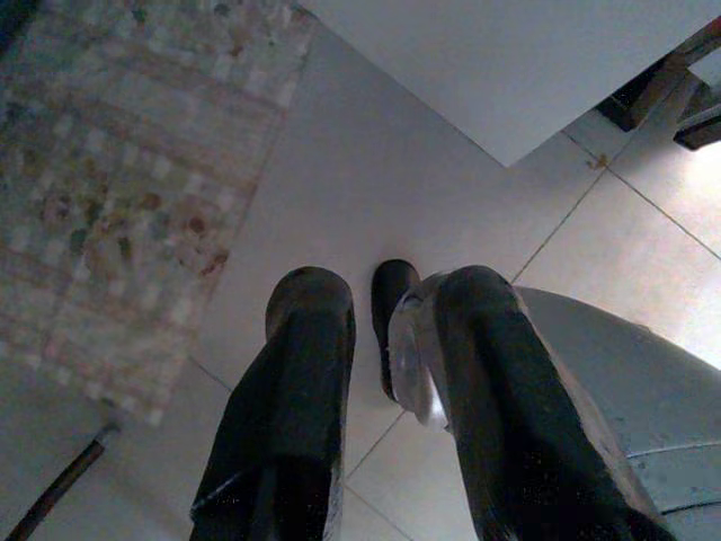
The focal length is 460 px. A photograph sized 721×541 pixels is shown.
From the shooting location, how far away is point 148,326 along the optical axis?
64.1 centimetres

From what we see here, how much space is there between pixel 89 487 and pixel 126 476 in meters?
0.05

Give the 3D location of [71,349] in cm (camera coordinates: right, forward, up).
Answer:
(-41.2, 64.3, -11.6)

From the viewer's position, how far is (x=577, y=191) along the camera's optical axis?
0.62 m

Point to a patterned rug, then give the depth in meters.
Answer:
(101, 170), 0.635 meters

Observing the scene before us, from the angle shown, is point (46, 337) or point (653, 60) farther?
point (46, 337)

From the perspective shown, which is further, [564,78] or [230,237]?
[230,237]

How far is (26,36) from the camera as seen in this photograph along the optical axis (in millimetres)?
636

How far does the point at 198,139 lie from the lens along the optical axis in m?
0.63

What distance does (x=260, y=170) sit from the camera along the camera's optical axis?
0.63 m

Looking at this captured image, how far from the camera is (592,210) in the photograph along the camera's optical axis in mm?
620

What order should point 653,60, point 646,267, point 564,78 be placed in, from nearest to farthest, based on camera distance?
point 653,60 → point 564,78 → point 646,267

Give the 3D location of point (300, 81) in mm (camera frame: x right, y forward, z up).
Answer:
(-87, 626, 255)

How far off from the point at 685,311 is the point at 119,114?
822 millimetres

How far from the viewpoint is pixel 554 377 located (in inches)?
2.53

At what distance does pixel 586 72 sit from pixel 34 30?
0.71 metres

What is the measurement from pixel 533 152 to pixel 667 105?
0.637 feet

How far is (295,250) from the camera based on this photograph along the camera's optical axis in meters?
0.63
